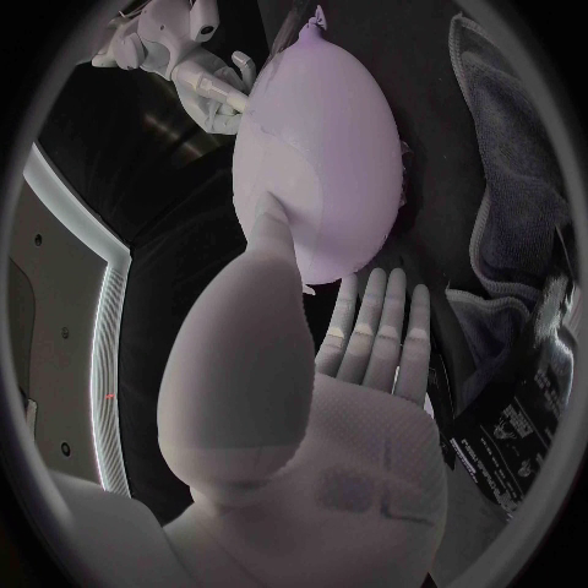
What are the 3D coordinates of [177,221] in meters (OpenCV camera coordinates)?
(-0.856, -0.428, 0.964)

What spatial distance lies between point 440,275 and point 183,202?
4.590 feet

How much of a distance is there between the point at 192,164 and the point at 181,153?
0.10 m

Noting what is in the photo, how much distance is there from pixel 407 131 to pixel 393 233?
0.306ft

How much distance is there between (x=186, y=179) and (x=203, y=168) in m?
0.14

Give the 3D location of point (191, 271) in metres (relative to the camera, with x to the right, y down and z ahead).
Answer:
(-0.578, -0.109, 0.806)

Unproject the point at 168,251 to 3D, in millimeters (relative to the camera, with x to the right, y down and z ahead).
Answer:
(-856, -236, 903)

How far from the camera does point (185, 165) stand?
86.9cm

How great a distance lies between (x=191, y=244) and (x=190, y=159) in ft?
1.68

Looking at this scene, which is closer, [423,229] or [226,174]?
[423,229]

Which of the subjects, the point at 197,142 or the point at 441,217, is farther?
the point at 197,142

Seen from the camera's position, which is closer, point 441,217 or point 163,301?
point 441,217

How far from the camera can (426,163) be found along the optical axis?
87 mm

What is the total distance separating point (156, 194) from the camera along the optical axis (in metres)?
0.87

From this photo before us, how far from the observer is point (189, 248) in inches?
33.85

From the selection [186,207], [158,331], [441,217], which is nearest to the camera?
[441,217]

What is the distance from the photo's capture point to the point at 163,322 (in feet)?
2.49

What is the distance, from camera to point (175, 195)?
958 millimetres

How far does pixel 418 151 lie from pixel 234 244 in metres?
0.82

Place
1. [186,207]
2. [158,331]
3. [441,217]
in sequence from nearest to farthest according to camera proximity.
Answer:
[441,217] → [158,331] → [186,207]

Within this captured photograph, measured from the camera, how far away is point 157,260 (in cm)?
91.2

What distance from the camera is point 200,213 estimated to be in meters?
0.92

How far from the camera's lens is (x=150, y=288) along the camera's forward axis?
33.75 inches
